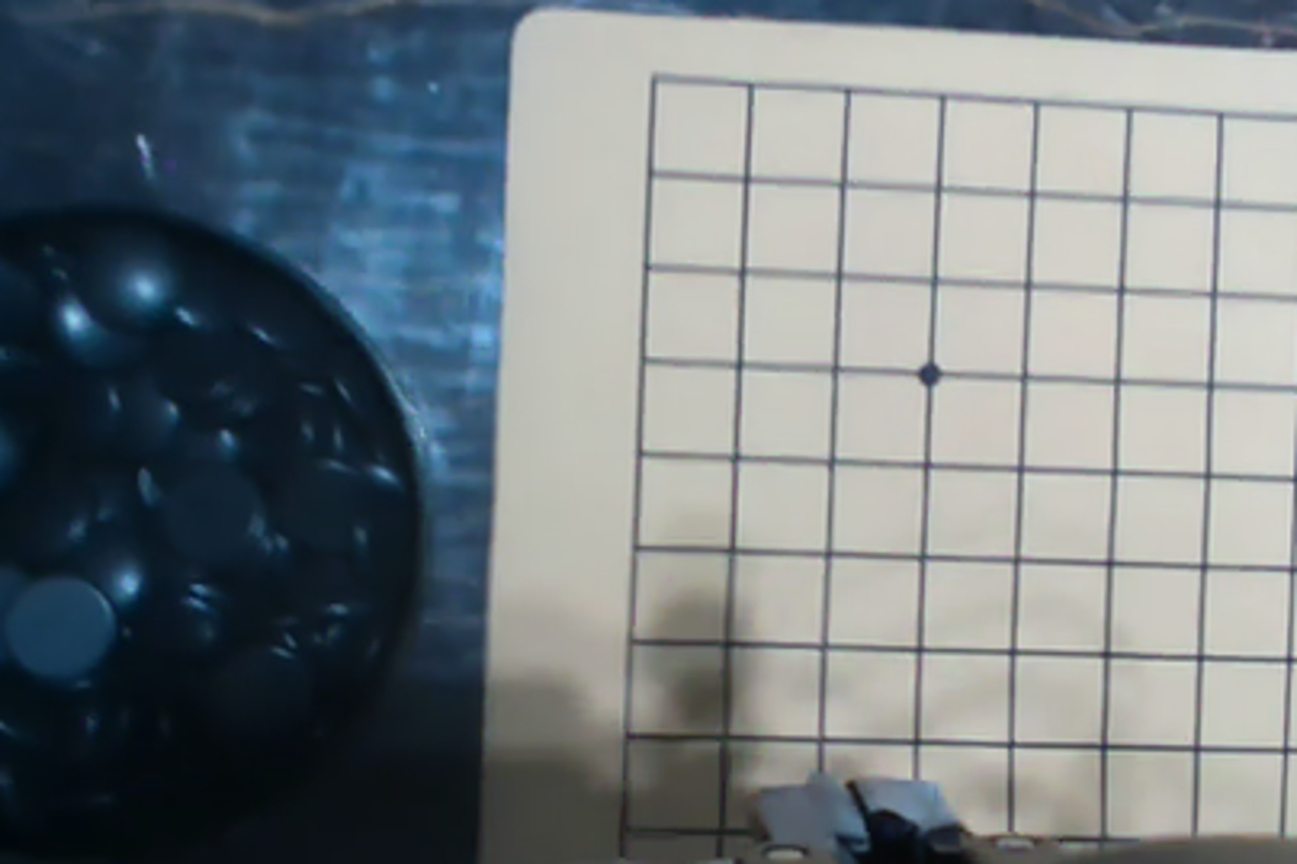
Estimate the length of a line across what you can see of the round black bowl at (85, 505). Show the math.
True size ≈ 12.7 cm
Edge pixels: (85, 210), (85, 852)
Size in pixels = 852 - 210 = 642 px
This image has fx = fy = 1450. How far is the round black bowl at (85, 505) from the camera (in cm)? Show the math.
Depth = focal length · true size / size in pixels = 1450 · 12.7 / 642 = 28.7 cm
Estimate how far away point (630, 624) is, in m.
0.346
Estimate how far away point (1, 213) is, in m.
0.330
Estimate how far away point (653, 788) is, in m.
0.347
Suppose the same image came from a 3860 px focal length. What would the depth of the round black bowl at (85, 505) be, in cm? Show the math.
Depth = focal length · true size / size in pixels = 3860 · 12.7 / 642 = 76.4 cm
